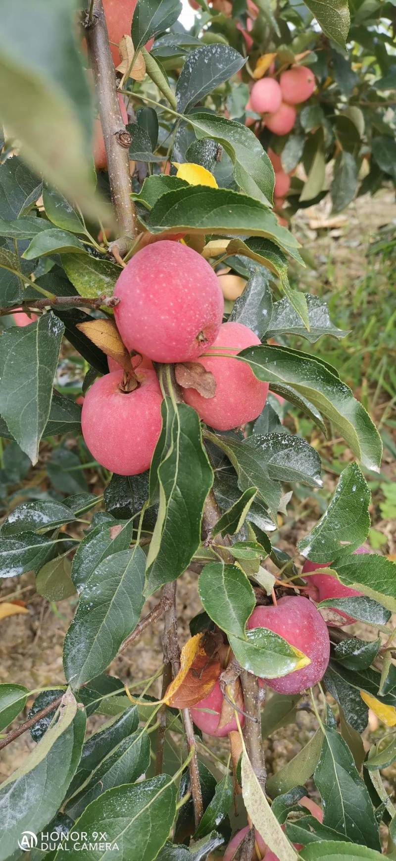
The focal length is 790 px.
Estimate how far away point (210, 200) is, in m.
0.409
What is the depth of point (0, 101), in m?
0.200
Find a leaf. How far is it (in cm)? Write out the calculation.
Position in the image: (177, 496)
Opposite edges: (169, 582), (188, 406)
Span in pixels = sqrt((188 - 169)^2 + (582 - 406)^2) = 177 px
Real span ≈ 9.4 cm
Depth = focal length * real span / span in pixels = 790 * 9.4 / 177 = 42.0 cm
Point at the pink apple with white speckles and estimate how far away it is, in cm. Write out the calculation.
Position in the image: (168, 303)
Opposite edges: (162, 241), (174, 361)
Span in pixels = sqrt((174 - 162)^2 + (361 - 241)^2) = 121 px
Real span ≈ 6.7 cm
Depth = focal length * real span / span in pixels = 790 * 6.7 / 121 = 43.7 cm
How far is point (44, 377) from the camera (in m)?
0.467
